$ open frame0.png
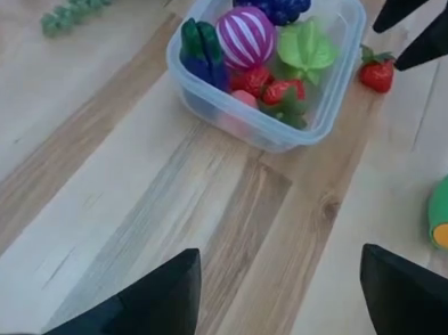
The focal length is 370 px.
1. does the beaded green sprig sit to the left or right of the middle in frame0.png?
left
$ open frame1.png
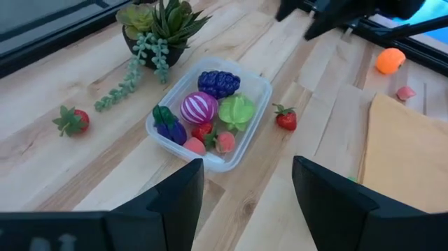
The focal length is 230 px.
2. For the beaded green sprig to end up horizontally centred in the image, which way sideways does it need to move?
right
